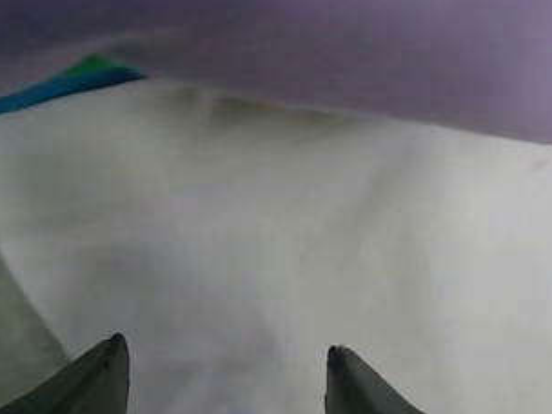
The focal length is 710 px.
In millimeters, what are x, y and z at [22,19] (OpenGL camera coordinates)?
(-24, 17, -67)

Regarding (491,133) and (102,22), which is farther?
(491,133)

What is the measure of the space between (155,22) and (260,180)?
113mm

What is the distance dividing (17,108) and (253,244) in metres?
0.07

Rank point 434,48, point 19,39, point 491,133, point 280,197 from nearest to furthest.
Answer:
1. point 19,39
2. point 434,48
3. point 491,133
4. point 280,197

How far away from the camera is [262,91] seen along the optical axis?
89mm

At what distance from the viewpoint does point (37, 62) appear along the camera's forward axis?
0.238 feet

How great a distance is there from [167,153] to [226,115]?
0.02 metres

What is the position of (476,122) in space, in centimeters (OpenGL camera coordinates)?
(2.9, 1.2, -10.7)

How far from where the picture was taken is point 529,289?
0.719 feet

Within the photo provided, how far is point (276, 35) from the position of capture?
8.0 centimetres

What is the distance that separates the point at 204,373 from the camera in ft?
0.63

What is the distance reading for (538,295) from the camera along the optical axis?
0.22 meters

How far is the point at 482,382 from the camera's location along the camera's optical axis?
22.2 centimetres

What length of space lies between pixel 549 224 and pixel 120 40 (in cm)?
17.3

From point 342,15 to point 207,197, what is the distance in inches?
4.16

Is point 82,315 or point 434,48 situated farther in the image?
point 82,315

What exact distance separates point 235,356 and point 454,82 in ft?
0.39

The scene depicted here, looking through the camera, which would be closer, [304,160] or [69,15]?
[69,15]

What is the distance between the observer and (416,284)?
0.21m

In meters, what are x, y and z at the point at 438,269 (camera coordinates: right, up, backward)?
(0.047, -0.018, -0.208)

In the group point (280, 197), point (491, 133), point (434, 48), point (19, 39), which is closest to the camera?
point (19, 39)

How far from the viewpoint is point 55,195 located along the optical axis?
171mm
